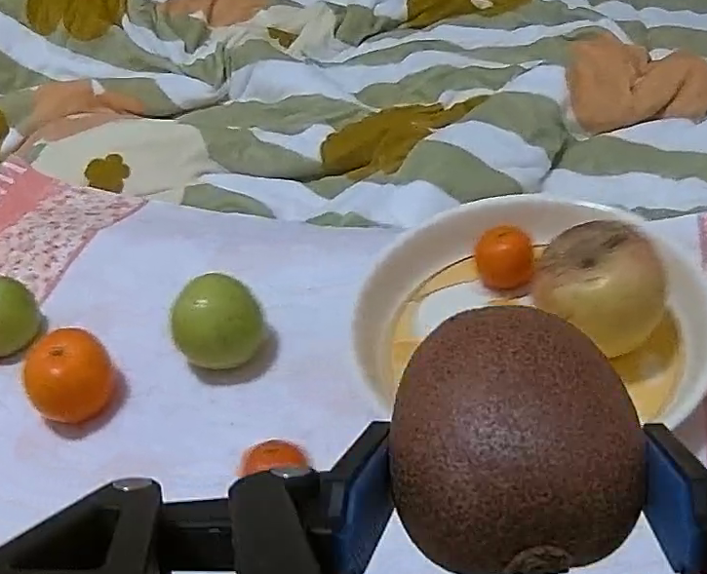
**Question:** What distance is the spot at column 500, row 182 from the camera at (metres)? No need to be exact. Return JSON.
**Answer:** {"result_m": 0.79}

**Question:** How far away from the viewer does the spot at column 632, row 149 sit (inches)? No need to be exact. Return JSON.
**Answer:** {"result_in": 33}

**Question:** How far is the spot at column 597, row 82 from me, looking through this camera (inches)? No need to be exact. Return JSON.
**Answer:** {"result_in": 35}

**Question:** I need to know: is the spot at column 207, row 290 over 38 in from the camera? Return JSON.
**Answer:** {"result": false}

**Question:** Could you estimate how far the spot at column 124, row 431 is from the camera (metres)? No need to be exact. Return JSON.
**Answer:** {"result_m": 0.41}

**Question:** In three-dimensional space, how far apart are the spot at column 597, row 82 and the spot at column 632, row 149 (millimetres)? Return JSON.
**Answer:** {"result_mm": 110}

